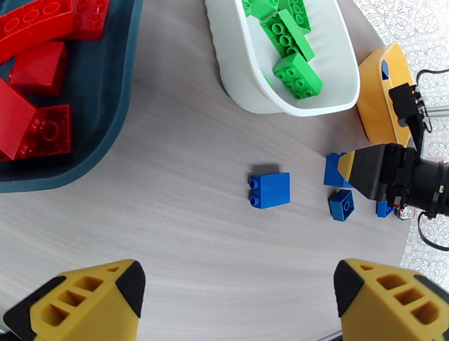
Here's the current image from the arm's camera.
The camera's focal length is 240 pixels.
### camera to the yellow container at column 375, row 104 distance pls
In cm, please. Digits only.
29.7

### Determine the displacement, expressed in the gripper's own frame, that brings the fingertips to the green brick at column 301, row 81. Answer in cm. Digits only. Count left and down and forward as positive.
[-7.1, -5.8, 18.4]

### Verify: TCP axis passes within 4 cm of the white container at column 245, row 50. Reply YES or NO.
NO

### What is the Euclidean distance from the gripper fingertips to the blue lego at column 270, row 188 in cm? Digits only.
14.2

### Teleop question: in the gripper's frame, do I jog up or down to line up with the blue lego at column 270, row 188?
down

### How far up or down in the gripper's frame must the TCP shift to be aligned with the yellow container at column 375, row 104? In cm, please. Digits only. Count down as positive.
-3.0

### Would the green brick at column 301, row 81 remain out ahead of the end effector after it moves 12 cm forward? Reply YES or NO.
YES

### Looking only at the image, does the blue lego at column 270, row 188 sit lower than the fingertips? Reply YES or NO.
NO

